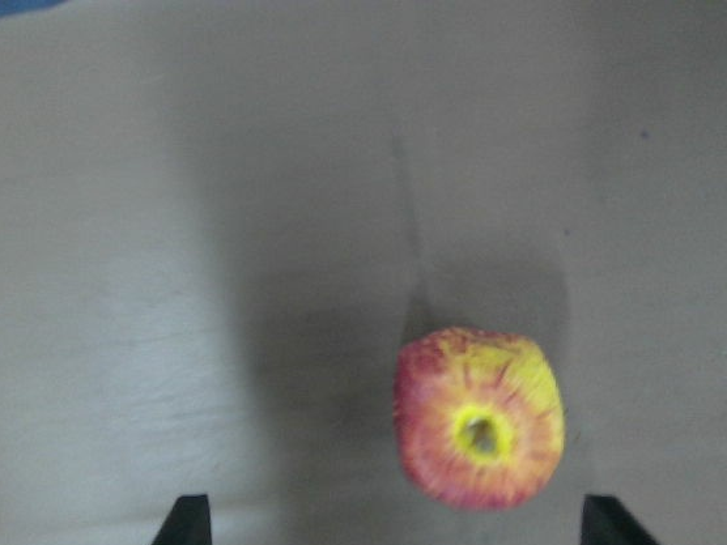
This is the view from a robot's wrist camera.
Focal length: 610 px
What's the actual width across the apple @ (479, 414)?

6.0 cm

